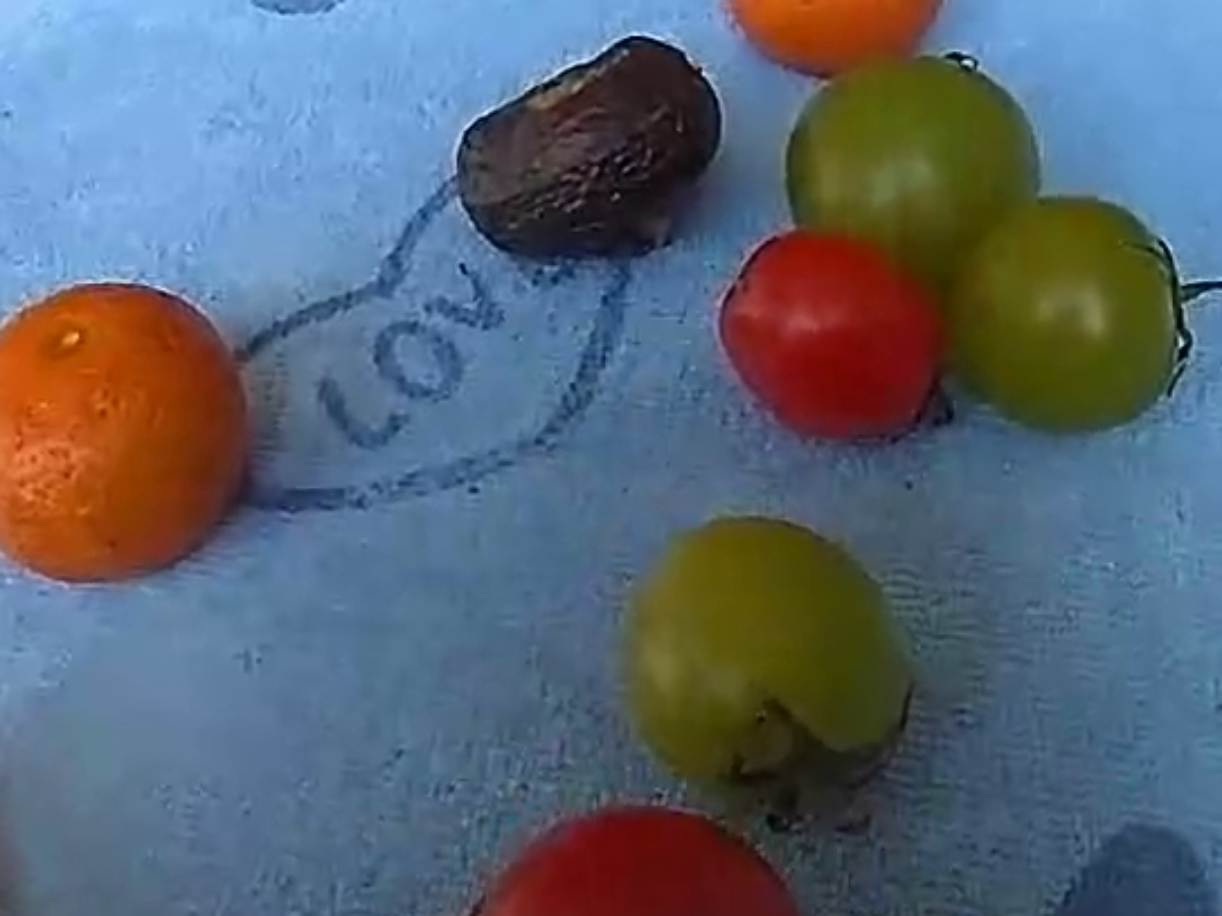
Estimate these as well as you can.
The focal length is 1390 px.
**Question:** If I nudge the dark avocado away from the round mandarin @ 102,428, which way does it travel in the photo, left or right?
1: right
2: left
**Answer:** 1

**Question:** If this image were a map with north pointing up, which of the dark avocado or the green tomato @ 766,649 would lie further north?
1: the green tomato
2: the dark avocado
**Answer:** 2

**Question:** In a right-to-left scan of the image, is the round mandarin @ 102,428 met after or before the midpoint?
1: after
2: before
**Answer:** 1

